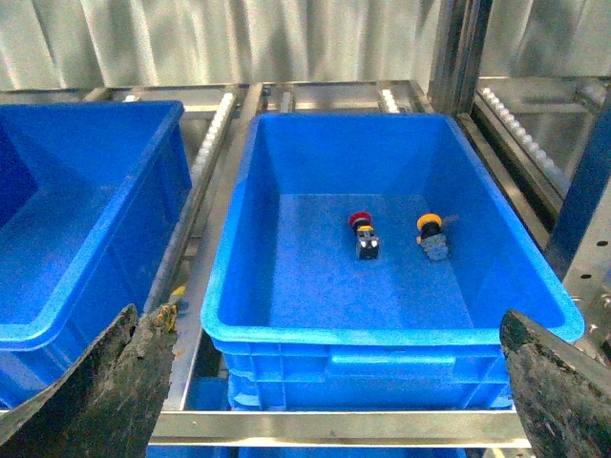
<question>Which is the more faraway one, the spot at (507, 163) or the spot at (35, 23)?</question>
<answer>The spot at (35, 23), by depth.</answer>
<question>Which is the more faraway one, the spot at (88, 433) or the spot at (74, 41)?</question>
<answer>The spot at (74, 41), by depth.</answer>
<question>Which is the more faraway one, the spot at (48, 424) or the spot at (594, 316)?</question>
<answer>The spot at (594, 316), by depth.</answer>
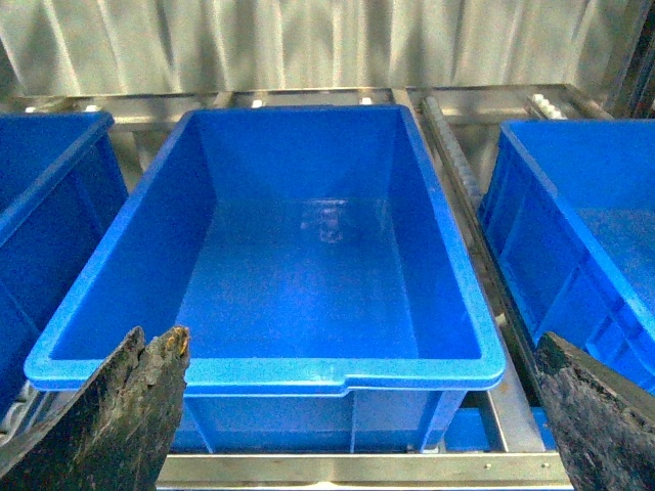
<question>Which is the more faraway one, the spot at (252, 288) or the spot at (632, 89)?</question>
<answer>The spot at (632, 89), by depth.</answer>
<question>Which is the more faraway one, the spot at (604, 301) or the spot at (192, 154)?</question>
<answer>The spot at (192, 154), by depth.</answer>
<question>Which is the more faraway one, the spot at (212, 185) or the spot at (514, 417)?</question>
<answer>The spot at (212, 185), by depth.</answer>
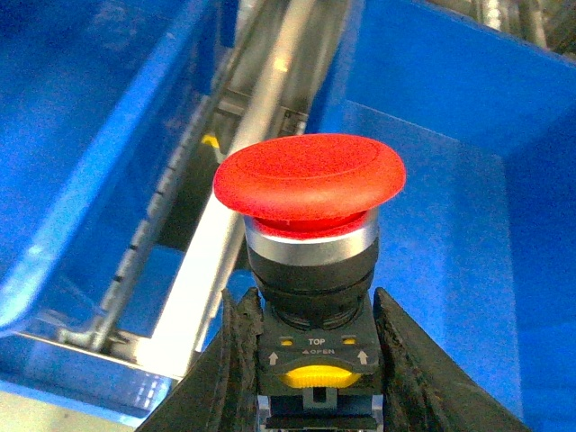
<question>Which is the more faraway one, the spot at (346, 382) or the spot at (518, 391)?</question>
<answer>The spot at (518, 391), by depth.</answer>
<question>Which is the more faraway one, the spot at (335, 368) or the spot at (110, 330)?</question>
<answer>The spot at (110, 330), by depth.</answer>
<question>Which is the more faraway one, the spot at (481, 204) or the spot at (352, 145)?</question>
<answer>The spot at (481, 204), by depth.</answer>
